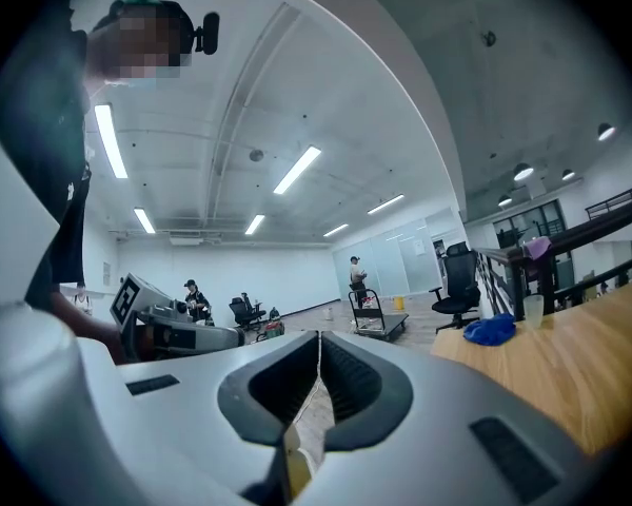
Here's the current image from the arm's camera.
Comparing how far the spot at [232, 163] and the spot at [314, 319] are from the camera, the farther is the spot at [314, 319].
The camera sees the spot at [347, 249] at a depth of 662 centimetres.
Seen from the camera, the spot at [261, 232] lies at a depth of 546 centimetres.
